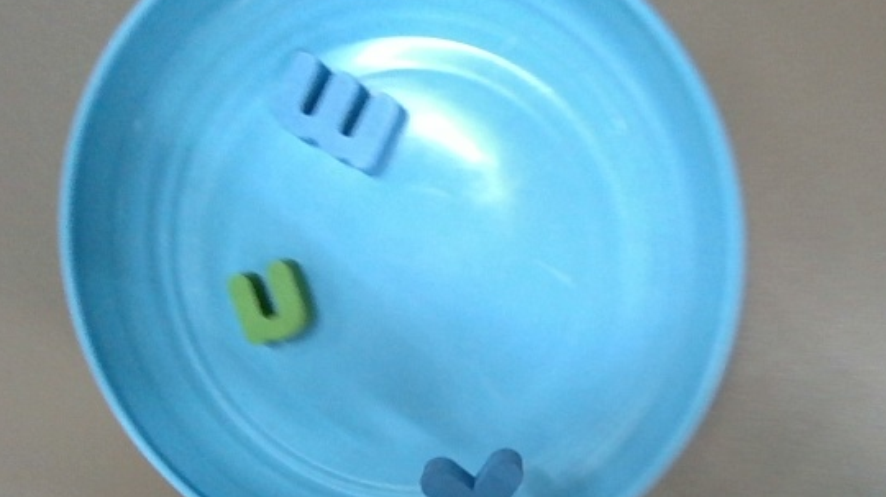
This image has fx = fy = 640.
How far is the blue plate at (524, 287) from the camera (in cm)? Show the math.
Physical size ≈ 19.8 cm
Edge pixels: (63, 248), (742, 248)
Size in the image = 742 - 63 = 679 px
Depth = focal length × physical size / size in the image = 640 × 19.8 / 679 = 18.7 cm
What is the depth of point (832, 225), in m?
0.201
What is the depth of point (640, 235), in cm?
19.6
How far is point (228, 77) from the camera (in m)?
0.194
